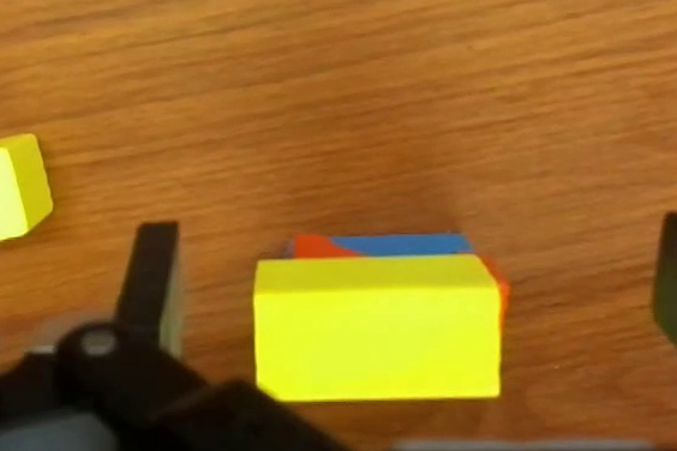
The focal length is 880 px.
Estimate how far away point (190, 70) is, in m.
0.29
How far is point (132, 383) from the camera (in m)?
0.10
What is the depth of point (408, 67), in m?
0.29
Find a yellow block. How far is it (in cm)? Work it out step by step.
Position in the image: (372, 323)
Endpoints: (254, 330), (498, 325)
Size in pixels = √((498 - 254)² + (330 - 325)²) = 244 px
Actual size ≈ 6.1 cm
Distance = focal length × actual size / size in pixels = 880 × 6.1 / 244 = 22.0 cm
